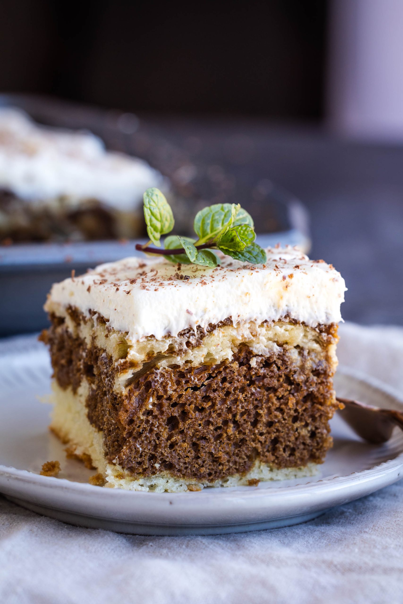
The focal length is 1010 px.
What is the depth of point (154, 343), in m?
0.27
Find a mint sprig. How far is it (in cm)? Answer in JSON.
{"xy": [207, 230], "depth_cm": 29.8}
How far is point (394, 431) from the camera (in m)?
0.31
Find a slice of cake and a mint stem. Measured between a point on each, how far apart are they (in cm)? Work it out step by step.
Slice of cake: pixel (197, 369), depth ≈ 27.8 cm
Mint stem: pixel (169, 250), depth ≈ 29.5 cm
Gap in the image plane ≈ 3.4 cm
Depth gap = 29.5 - 27.8 = 1.7 cm
Distance = sqrt(gap in the image plane^2 + depth gap^2) = sqrt(3.4^2 + 1.7^2) = 3.8 cm
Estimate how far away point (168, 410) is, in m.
0.28
